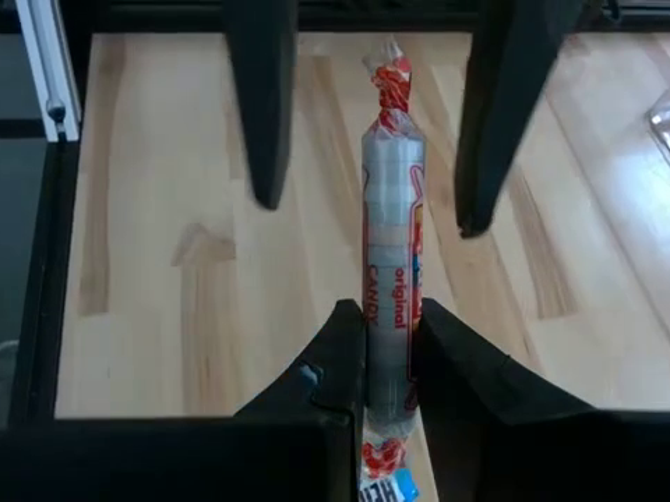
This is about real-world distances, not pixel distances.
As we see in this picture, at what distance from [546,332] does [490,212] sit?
23.3cm

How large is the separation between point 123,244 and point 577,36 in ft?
1.488

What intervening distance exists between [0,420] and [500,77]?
0.272 meters

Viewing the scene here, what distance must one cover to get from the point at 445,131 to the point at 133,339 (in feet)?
0.875

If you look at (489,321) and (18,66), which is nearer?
(489,321)

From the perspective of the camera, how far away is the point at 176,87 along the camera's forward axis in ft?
1.136

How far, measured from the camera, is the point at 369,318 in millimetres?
92

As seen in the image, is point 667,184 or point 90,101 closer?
point 90,101

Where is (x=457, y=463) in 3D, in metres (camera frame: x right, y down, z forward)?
(0.019, 0.034, 0.071)

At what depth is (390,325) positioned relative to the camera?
92mm

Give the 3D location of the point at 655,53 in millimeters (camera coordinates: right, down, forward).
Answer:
(325, -200, 442)

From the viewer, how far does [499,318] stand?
0.946 ft

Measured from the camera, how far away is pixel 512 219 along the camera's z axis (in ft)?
1.069

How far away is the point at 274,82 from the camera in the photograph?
86mm

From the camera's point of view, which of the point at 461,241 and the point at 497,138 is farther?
the point at 461,241

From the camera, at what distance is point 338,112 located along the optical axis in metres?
0.354

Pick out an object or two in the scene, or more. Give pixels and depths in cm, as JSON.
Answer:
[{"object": "thin pinkish candy stick", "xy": [390, 209], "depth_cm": 8.7}]

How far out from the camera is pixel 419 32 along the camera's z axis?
0.411 metres
